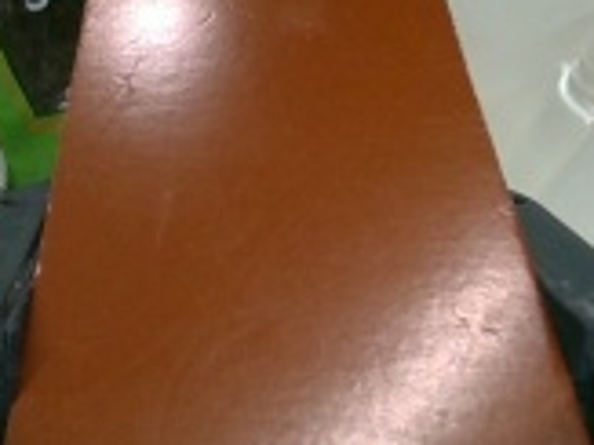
| lens-to-point (151,300) distance | 7.2 cm |
| point (512,140) camera depth | 24.4 cm |
| measured depth of point (548,74) | 22.6 cm |
